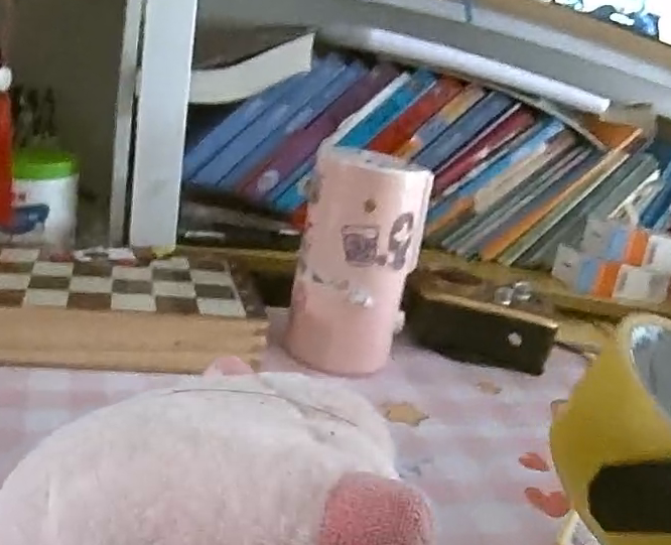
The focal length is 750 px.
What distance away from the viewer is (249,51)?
0.66 metres

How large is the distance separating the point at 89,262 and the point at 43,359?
0.11m

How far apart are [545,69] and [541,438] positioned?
0.49 m

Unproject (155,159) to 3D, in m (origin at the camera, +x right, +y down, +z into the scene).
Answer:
(-0.147, -0.098, 0.621)

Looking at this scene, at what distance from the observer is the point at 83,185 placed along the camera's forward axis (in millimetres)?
791

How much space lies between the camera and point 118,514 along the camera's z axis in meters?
0.09

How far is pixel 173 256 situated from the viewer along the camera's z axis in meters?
0.63

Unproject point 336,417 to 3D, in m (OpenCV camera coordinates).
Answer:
(0.000, 0.021, 0.111)

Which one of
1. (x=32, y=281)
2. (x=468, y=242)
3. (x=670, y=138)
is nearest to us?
(x=32, y=281)

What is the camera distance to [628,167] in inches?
33.36

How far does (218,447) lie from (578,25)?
72.4 centimetres

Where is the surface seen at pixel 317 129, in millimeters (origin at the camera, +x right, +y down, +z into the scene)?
(-14, -142, 739)

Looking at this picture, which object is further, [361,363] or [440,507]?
[361,363]

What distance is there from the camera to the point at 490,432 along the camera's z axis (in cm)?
53.9

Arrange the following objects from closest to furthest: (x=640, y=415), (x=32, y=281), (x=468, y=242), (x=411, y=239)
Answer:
(x=640, y=415) < (x=32, y=281) < (x=411, y=239) < (x=468, y=242)

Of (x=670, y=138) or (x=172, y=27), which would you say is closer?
(x=172, y=27)

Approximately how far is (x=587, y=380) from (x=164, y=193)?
48.7 cm

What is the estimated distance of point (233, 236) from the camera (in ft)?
2.29

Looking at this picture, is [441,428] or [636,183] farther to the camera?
[636,183]

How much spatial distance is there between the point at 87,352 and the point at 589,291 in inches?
22.05

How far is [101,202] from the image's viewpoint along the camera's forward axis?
776mm

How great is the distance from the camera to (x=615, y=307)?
81.8 centimetres

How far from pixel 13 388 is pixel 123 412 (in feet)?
1.34
